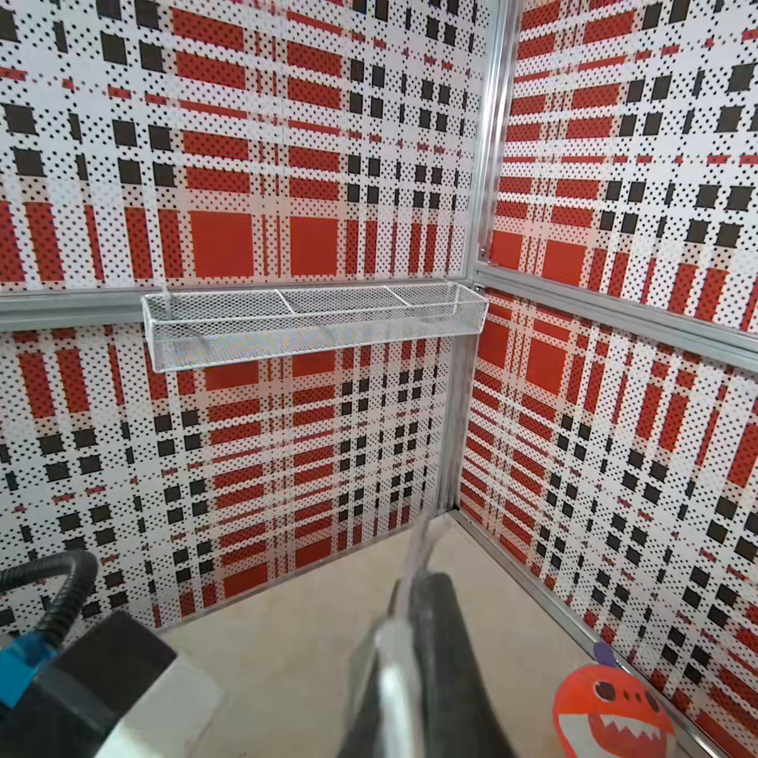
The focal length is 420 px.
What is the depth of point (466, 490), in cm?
88.4
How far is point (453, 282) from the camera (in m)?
0.701
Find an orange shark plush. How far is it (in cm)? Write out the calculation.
Pixel: (610, 719)
Edges: (553, 711), (665, 711)
Span in pixels = 665 − 553 = 112 px
Actual span ≈ 12.1 cm
Depth = focal length × actual span ÷ span in pixels = 420 × 12.1 ÷ 112 = 45.4 cm
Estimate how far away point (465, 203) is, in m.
0.708
